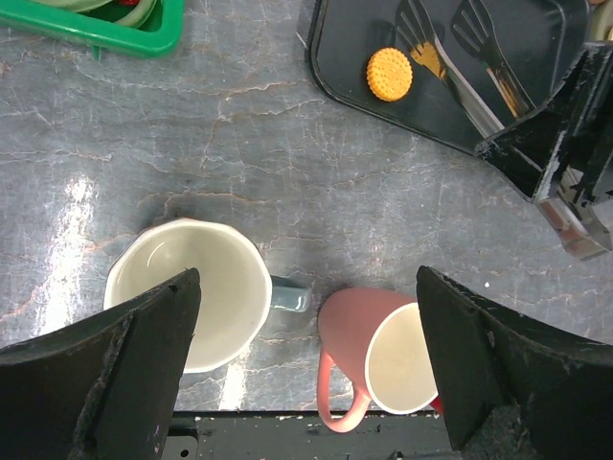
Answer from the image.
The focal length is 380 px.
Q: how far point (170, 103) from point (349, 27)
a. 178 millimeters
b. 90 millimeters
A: a
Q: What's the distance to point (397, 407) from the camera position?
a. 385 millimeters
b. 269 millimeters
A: b
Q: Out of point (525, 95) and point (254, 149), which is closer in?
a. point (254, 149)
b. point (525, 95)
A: a
